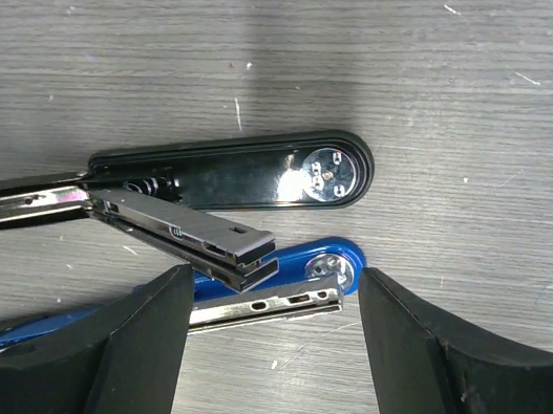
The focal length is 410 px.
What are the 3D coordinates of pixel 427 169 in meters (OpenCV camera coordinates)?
(0.079, -0.020, 0.214)

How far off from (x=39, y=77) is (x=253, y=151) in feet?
0.408

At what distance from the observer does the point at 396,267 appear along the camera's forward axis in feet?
0.785

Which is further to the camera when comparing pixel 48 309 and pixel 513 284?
pixel 48 309

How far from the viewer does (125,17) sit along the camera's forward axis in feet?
0.683

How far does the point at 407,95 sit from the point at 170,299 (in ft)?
0.489

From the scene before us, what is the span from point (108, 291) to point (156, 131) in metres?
0.121

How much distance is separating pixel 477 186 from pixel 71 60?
8.80 inches

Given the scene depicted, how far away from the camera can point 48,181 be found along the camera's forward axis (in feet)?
0.701

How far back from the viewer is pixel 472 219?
0.221 m

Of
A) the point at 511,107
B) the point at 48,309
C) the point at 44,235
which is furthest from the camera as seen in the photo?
the point at 48,309

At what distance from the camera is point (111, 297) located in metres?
0.280

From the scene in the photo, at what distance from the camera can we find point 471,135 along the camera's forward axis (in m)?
0.205

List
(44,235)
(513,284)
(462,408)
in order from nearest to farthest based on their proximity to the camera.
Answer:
(462,408)
(513,284)
(44,235)

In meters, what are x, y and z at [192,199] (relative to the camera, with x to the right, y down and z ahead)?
(-0.047, -0.004, 0.234)

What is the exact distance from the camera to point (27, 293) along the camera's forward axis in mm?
291

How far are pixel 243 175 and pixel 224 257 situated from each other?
93mm

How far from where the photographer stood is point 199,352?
0.288m

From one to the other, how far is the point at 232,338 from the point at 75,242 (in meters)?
0.121

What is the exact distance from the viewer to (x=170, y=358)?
12.1 centimetres

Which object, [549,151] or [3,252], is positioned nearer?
[549,151]

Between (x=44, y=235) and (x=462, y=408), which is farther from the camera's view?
(x=44, y=235)

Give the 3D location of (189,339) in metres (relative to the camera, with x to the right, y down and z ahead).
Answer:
(-0.061, 0.093, 0.285)
